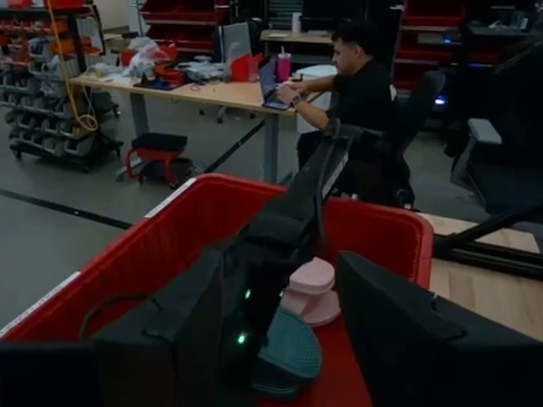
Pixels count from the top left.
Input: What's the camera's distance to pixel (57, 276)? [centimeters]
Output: Approx. 193.8 cm.
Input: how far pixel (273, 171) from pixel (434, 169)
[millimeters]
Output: Approx. 1398 mm.
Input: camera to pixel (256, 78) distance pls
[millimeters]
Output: Approx. 2525 mm.
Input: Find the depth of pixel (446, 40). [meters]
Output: Approx. 3.600 m.
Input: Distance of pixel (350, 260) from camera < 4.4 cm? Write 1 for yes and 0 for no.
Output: 0
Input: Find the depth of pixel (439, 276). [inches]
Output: Approx. 31.5 in.
